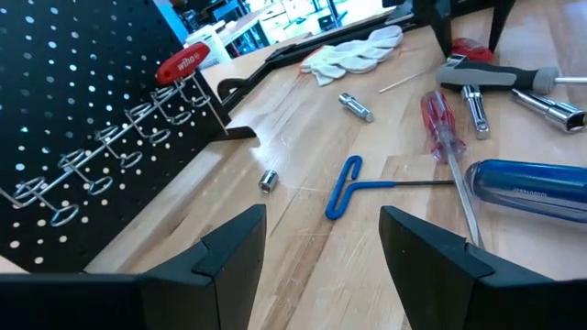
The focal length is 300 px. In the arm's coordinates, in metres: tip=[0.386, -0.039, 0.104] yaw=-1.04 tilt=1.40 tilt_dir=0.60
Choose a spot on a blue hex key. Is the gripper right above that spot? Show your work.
Blue hex key: pixel (344, 183)
Going straight down, the gripper lands: below the image
Offset right in the image ≈ 0.002 m
Offset up in the image ≈ 0.147 m
Image right, in the arm's axes = (cos(yaw), sin(yaw)) = (cos(-1.04), sin(-1.04)) = (0.506, -0.862)
Image up, in the arm's axes = (-sin(yaw), cos(yaw)) = (0.862, 0.506)
Move = offset right × image right + offset up × image up = 0.002 × (0.506, -0.862) + 0.147 × (0.862, 0.506) = (0.128, 0.073) m
New position = tip + move = (0.386, -0.039) + (0.128, 0.073) = (0.514, 0.034) m
Distance to move = √(0.128² + 0.073²) = 0.147 m
Lined up (within 0.02 m)? 0.147 ≥ 0.02, so no
